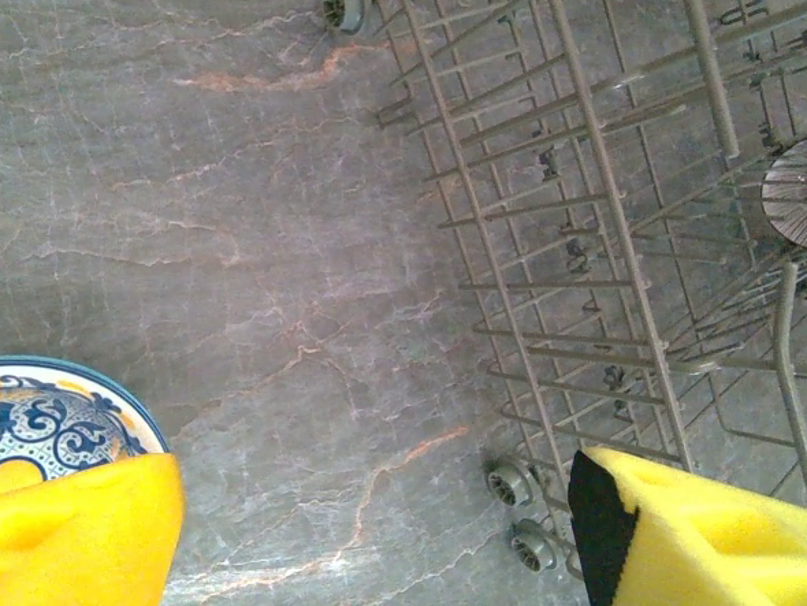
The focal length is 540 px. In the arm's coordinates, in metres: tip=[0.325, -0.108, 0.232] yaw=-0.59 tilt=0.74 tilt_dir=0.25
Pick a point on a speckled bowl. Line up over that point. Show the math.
Speckled bowl: pixel (22, 420)
Going straight down, the gripper lands at: (161, 375)
Offset right in the image ≈ -0.061 m
Offset up in the image ≈ -0.015 m
Image right, in the arm's axes = (cos(yaw), sin(yaw)) = (cos(-0.59), sin(-0.59)) = (0.831, -0.556)
Image up, in the arm's axes = (-sin(yaw), cos(yaw)) = (0.556, 0.831)
Move = offset right × image right + offset up × image up = -0.061 × (0.831, -0.556) + (-0.015) × (0.556, 0.831) = (-0.059, 0.021) m
Goal = tip + move = (0.325, -0.108) + (-0.059, 0.021) = (0.266, -0.087) m
Length of the move = √((-0.059)² + 0.021²) = 0.063 m
Lined up to begin with (within 0.02 m)? 0.063 ≥ 0.02, so no
